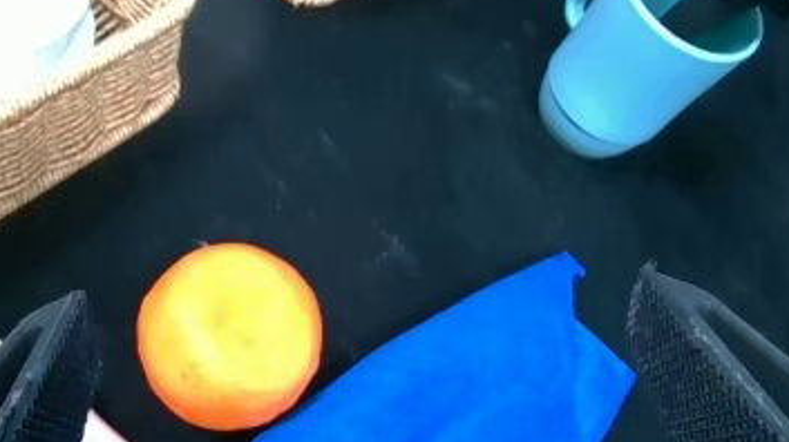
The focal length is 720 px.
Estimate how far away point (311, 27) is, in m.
0.41
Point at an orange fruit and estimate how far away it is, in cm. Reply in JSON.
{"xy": [231, 318], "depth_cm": 27.2}
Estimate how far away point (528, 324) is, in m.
0.34
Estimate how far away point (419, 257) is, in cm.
36.5
